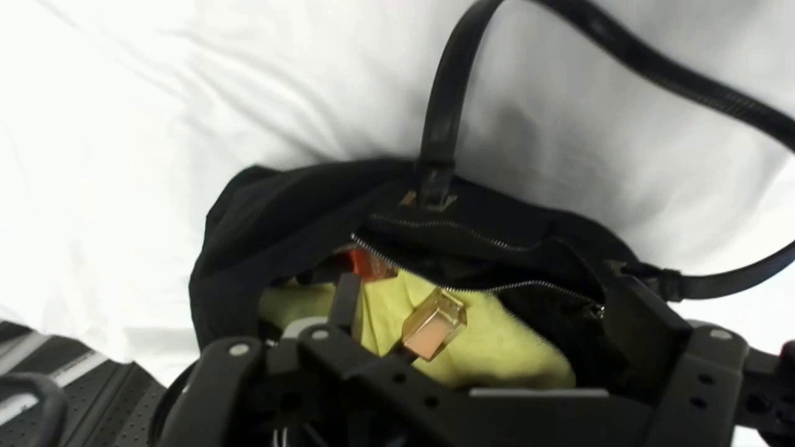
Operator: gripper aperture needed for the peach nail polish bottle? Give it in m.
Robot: 0.035
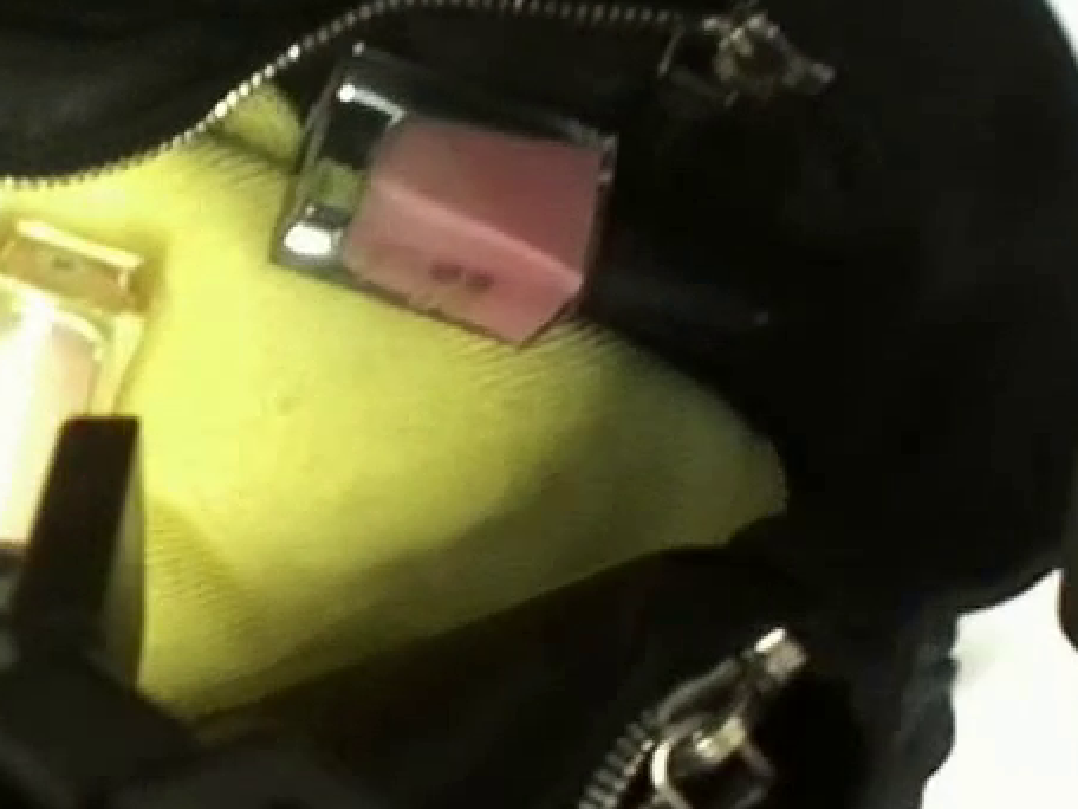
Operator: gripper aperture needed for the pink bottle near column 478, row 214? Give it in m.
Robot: 0.045
